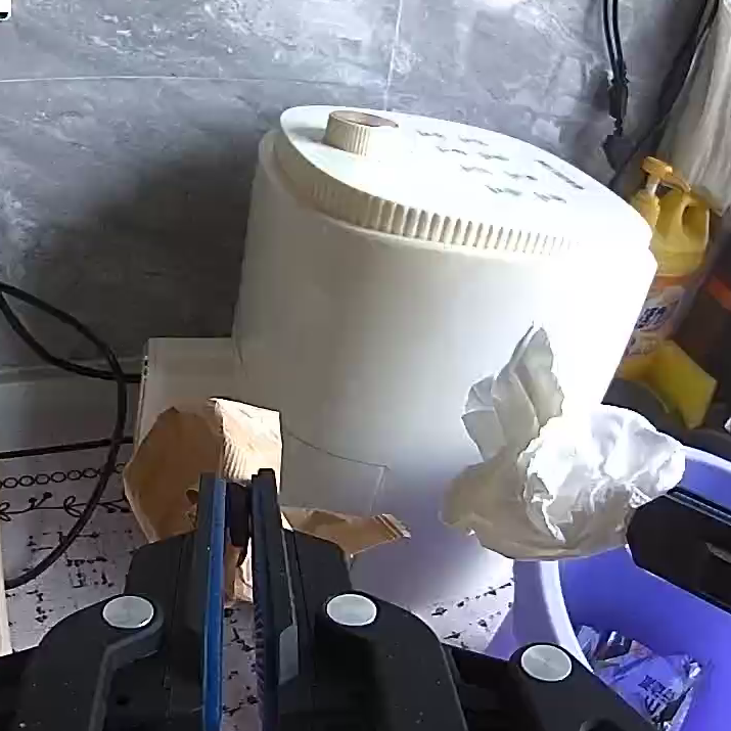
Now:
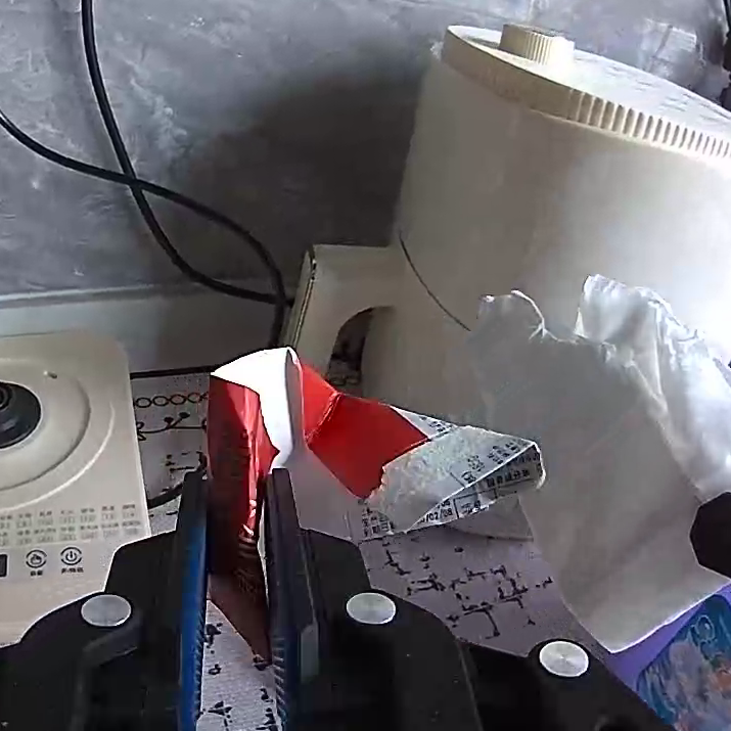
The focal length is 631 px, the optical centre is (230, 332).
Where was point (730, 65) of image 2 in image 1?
[616, 112]
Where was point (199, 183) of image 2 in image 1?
[51, 272]
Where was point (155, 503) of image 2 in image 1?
[15, 584]
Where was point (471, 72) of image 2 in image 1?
[289, 174]
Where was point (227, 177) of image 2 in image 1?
[80, 264]
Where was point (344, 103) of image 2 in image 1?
[191, 187]
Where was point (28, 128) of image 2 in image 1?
out of view
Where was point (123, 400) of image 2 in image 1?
out of view
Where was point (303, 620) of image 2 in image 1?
on the gripper
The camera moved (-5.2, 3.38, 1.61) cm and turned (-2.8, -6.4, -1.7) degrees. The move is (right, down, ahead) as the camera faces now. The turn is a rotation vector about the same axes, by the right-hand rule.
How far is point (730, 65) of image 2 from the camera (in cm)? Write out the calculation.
Same point in image 1: (616, 112)
Lens distortion: too large to triangulate
Estimated depth ≈ 40.2 cm
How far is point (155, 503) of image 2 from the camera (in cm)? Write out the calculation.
Same point in image 1: (15, 584)
Lens distortion: too large to triangulate
Estimated depth ≈ 34.6 cm
